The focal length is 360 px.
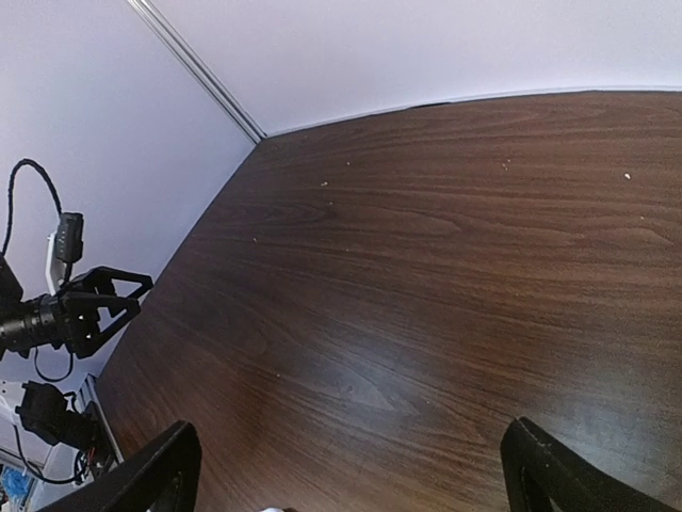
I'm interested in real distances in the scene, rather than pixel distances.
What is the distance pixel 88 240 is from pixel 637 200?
90.0 cm

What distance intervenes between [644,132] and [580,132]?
78mm

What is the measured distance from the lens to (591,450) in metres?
0.175

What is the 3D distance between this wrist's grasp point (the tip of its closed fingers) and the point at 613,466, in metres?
0.201

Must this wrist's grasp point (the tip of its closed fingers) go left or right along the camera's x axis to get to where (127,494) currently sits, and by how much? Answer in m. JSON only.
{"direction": "left", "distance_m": 0.047}

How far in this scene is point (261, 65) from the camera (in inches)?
27.50

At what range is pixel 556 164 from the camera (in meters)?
0.330

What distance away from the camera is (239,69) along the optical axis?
2.427 feet

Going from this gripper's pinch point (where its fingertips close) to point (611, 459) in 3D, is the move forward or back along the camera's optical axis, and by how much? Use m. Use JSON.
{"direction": "forward", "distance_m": 0.071}

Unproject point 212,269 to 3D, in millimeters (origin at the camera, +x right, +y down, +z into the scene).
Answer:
(-225, 26, 583)

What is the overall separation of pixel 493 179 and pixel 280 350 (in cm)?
30.0

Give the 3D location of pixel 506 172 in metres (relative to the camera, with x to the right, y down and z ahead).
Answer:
(0.176, -0.089, 0.364)

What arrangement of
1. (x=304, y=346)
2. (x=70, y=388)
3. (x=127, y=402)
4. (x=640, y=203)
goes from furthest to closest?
(x=70, y=388) → (x=127, y=402) → (x=304, y=346) → (x=640, y=203)

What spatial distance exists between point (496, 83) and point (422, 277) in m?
0.341

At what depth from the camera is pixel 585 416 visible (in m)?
0.191

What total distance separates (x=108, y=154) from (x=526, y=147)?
2.567 feet

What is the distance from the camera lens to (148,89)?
693 mm

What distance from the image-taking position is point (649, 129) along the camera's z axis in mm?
282

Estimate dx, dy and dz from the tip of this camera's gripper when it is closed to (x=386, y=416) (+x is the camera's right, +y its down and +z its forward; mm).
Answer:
(31, 79, 183)

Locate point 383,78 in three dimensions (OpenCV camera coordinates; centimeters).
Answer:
(6.6, -31.1, 59.0)

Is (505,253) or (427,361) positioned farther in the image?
(505,253)

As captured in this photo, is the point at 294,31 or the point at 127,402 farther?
the point at 294,31

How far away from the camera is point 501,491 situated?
0.192 meters

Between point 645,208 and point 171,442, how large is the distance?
14.42 inches

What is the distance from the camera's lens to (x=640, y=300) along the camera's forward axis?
210 mm

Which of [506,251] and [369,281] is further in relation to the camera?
[369,281]

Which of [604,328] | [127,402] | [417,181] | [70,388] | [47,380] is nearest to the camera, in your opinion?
[604,328]
